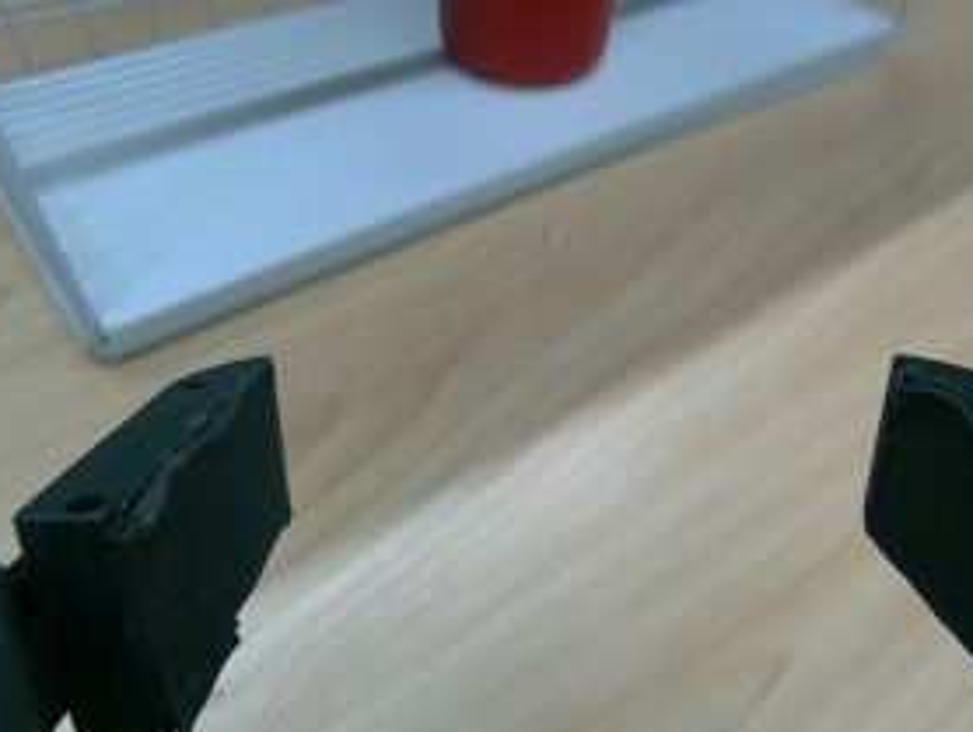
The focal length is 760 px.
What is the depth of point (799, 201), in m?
0.32
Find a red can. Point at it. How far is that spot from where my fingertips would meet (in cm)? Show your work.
Where the fingertips would meet: at (596, 434), depth: about 11.2 cm
Red can: at (523, 40), depth: about 32.4 cm
Forward = object depth - fingertip depth = 32.4 - 11.2 = 21.2 cm
Right of the fingertips: about -1.2 cm
Down from the fingertips: about -16.5 cm
Straight-line distance = sqrt(forward^2 + right^2 + down^2) = sqrt(21.2^2 + (-1.2)^2 + (-16.5)^2) = 26.9 cm
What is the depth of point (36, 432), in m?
0.21
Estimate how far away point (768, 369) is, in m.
0.26
